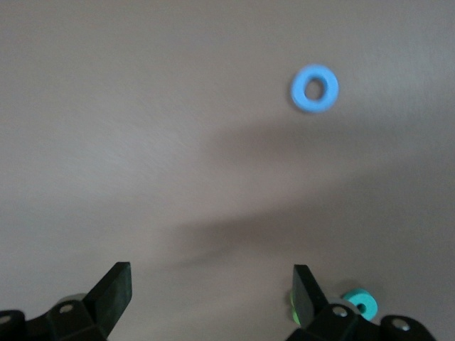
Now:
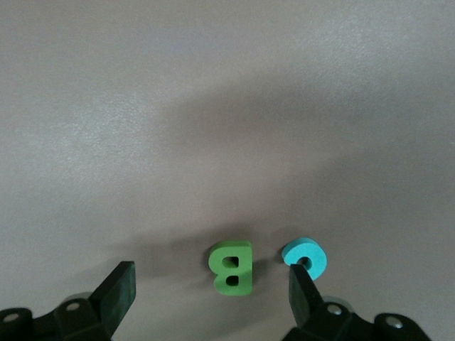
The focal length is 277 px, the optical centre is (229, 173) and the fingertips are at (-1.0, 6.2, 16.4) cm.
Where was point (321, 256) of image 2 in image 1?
[373, 304]
